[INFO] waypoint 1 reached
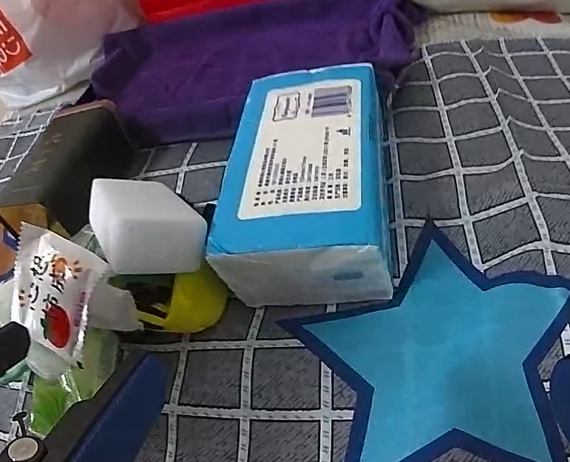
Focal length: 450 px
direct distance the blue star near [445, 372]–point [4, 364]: 20.7 centimetres
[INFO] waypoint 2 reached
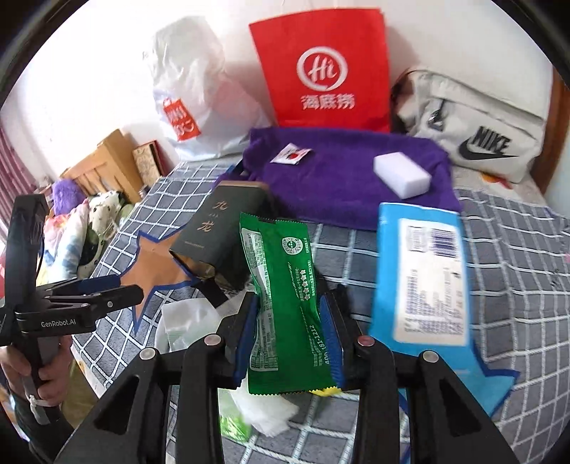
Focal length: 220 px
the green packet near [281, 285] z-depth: 12.3 centimetres
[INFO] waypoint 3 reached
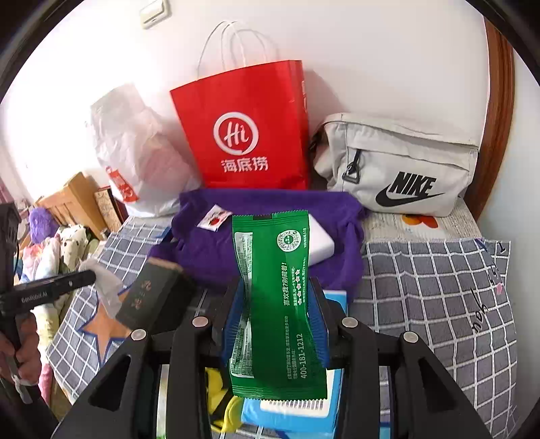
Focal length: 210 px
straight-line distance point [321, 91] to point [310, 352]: 44.0 centimetres
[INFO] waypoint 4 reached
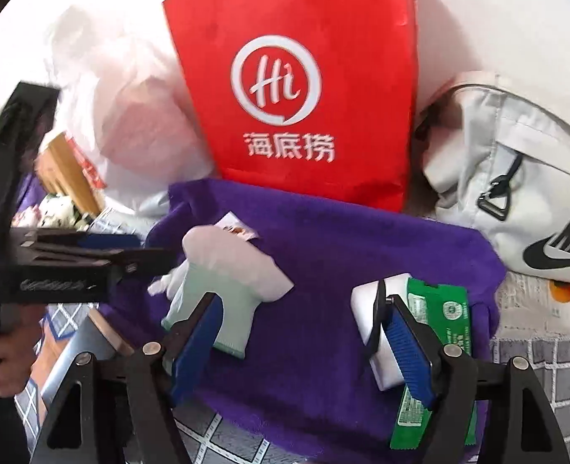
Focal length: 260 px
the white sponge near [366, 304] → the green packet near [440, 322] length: 5.8 centimetres
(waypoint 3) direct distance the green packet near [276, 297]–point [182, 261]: 28.9 centimetres
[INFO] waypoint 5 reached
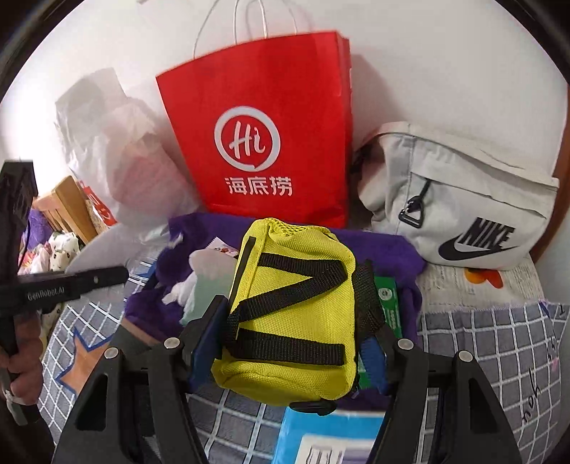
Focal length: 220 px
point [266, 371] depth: 8.1 centimetres
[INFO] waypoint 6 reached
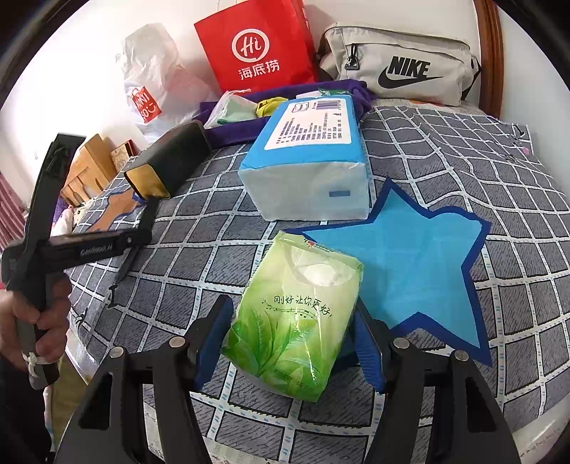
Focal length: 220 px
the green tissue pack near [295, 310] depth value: 9.8 centimetres
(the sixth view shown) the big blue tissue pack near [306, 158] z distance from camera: 13.5 centimetres
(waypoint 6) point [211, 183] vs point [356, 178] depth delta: 11.3 centimetres
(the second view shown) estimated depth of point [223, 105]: 33.9 centimetres
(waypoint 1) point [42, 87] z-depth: 53.8 centimetres
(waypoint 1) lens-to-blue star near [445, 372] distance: 20.5 centimetres
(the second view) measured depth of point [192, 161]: 46.7 centimetres
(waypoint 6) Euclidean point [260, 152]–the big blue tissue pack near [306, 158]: 3.9 centimetres
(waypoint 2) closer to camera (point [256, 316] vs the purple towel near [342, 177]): point [256, 316]
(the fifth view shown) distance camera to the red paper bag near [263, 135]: 23.3 centimetres
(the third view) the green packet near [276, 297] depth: 11.2 centimetres
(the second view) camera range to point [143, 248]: 32.2 centimetres
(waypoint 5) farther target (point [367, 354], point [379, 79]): point [379, 79]
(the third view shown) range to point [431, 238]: 30.3 centimetres
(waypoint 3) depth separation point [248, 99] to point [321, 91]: 6.3 centimetres
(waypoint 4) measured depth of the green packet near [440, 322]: 15.0 centimetres
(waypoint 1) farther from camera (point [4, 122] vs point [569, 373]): point [4, 122]
